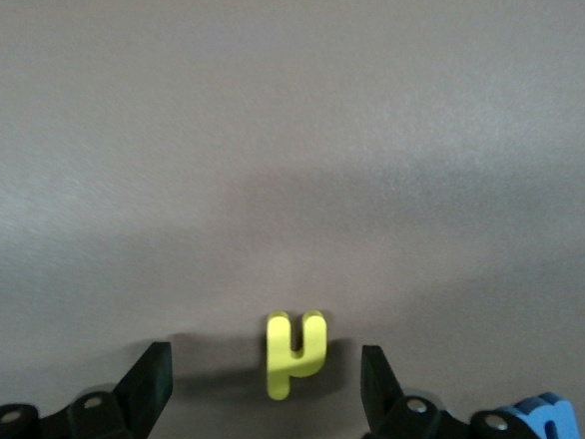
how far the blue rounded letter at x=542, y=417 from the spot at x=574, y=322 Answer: Straight line: 0.043 meters.
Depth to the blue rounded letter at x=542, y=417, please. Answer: Approximately 0.162 meters.
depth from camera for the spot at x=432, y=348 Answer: I'd say 0.164 meters.
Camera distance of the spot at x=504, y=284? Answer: 0.166 meters or so.
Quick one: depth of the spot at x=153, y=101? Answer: 0.151 meters from the camera.
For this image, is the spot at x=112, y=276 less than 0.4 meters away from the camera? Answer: Yes.
